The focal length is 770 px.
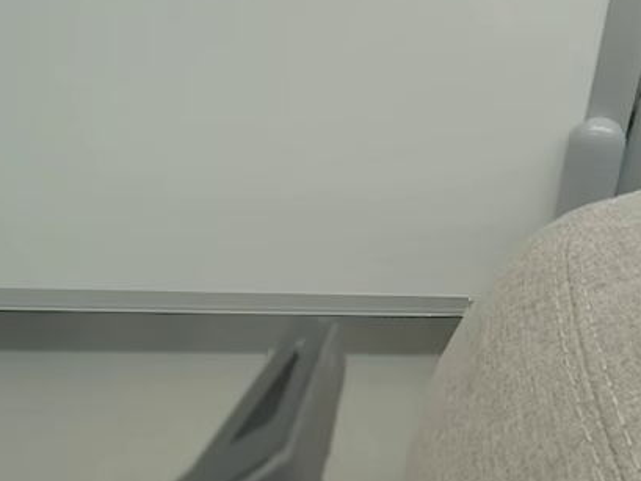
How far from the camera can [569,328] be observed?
0.198m

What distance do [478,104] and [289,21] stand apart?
0.424 feet

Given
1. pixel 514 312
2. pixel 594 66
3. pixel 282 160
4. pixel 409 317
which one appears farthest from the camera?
pixel 409 317

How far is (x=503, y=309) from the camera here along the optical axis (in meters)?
0.233

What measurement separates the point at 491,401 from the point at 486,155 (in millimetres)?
349

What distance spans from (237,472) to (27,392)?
59.4cm

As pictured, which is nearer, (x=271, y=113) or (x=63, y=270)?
(x=271, y=113)

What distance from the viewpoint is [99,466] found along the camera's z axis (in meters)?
0.569

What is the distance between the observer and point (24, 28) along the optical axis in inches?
20.44

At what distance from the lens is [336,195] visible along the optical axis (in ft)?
1.842

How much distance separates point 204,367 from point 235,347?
3.3 cm

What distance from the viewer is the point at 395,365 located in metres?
0.652

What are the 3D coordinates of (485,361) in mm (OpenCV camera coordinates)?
(48, 35, 221)

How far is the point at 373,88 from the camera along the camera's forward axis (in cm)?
51.5

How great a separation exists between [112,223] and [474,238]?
261mm

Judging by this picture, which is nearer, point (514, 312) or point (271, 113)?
point (514, 312)

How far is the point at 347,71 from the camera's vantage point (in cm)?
51.1

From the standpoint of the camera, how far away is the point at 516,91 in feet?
1.658

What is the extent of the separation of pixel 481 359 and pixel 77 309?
481 millimetres

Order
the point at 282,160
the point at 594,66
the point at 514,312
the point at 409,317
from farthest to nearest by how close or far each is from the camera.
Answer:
the point at 409,317 > the point at 282,160 > the point at 594,66 > the point at 514,312

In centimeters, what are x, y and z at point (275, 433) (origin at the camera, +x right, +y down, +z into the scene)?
(-0.5, 2.2, 8.7)

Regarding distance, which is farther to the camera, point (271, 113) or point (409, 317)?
point (409, 317)

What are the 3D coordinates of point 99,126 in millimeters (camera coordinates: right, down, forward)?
(-140, -73, 549)
